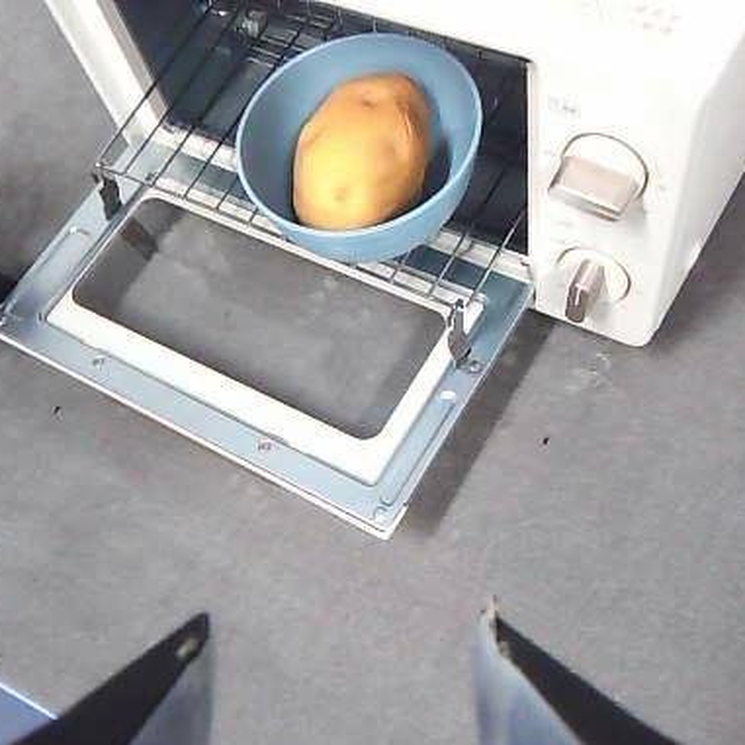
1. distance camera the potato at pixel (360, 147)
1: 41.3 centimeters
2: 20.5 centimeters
1
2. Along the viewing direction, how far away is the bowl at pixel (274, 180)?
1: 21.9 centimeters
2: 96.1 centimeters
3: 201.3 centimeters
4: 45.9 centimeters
4
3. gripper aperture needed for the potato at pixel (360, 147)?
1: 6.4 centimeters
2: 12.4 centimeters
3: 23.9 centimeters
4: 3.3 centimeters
1
